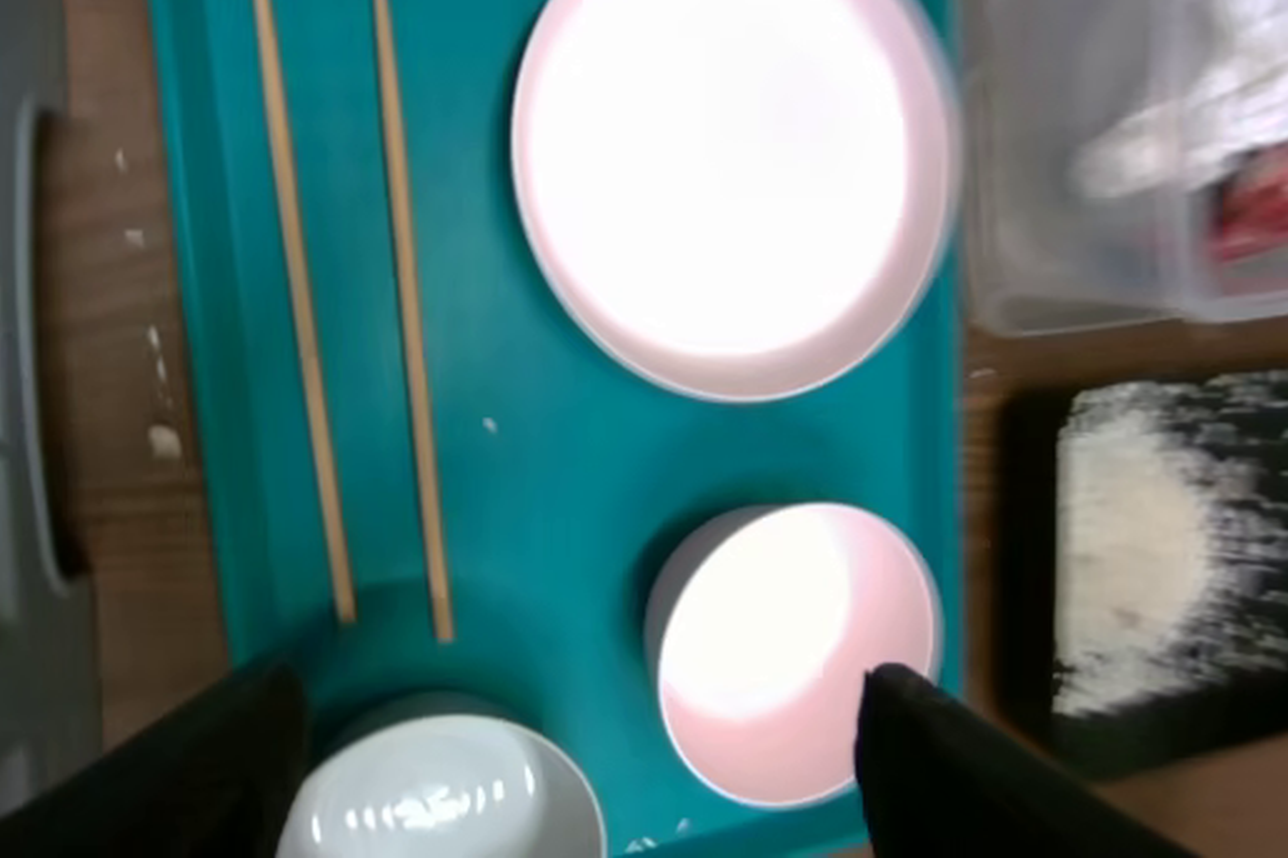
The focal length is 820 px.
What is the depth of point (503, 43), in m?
0.298
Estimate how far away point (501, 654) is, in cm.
32.3
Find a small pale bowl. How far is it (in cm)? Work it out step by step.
Position in the image: (791, 596)
Endpoints: (792, 506), (792, 806)
Size in pixels = 806 - 506 = 300 px
Actual size: about 11.7 cm
Depth = focal length * actual size / size in pixels = 820 * 11.7 / 300 = 32.0 cm
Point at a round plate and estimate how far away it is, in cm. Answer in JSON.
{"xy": [736, 128], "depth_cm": 32.2}
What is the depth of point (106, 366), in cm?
27.7
